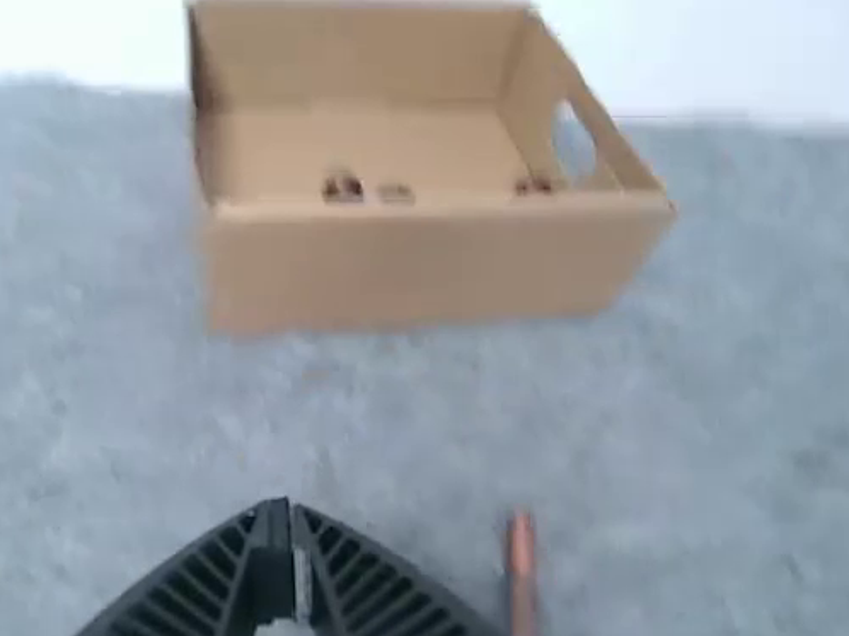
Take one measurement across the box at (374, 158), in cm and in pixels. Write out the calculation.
True size ≈ 21.2 cm
Opposite edges: (196, 165), (632, 148)
Size in the image = √((632 - 196)² + (165 - 148)²) = 436 px
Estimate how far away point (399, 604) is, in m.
0.100
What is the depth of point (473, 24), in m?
0.425
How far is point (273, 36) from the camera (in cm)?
41.0
